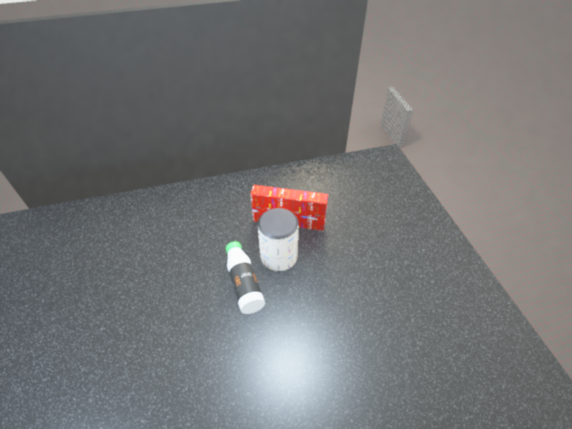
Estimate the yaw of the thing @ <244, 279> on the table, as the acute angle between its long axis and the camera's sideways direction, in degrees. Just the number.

70

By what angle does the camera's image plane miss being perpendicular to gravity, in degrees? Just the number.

42

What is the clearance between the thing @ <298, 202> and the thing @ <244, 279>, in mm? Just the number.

83

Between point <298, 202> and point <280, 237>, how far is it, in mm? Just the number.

121

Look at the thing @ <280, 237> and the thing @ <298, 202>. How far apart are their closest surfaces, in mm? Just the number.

46

